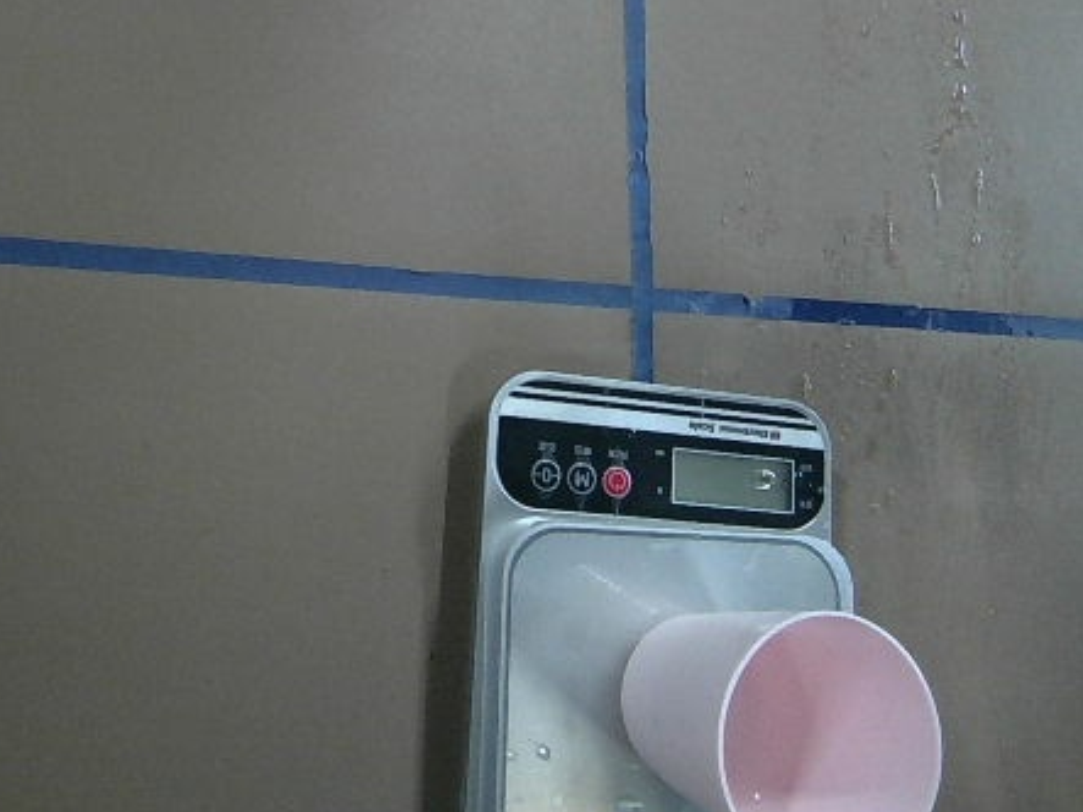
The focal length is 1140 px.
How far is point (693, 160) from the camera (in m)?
0.493
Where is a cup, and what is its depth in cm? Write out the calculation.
Location: (790, 725)
Opposite edges: (627, 723), (937, 723)
Apparent size = 937 - 627 = 310 px
Physical size ≈ 9.8 cm
Distance = focal length × physical size / apparent size = 1140 × 9.8 / 310 = 36.0 cm
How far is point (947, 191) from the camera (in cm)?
52.6
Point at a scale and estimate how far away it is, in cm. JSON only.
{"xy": [644, 505], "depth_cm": 43.9}
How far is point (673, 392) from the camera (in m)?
0.452
